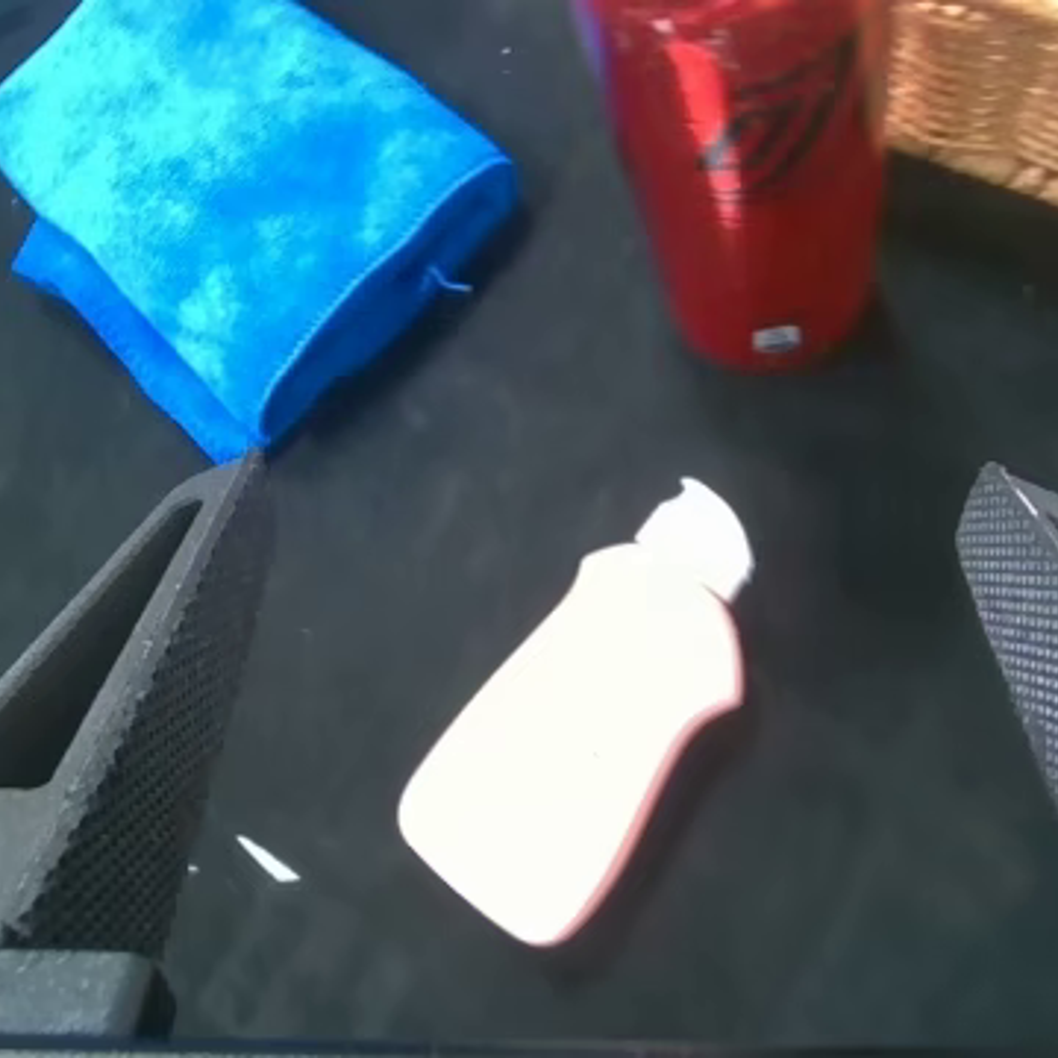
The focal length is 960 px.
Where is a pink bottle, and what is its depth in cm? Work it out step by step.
Location: (583, 747)
Edge pixels: (461, 894), (746, 538)
Size in the image = √((746 − 461)² + (894 − 538)²) = 456 px
Actual size ≈ 11.2 cm
Distance from the camera = focal length × actual size / size in the image = 960 × 11.2 / 456 = 23.6 cm
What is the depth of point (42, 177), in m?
0.30
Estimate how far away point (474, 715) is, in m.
0.24
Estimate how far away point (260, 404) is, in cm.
27.3
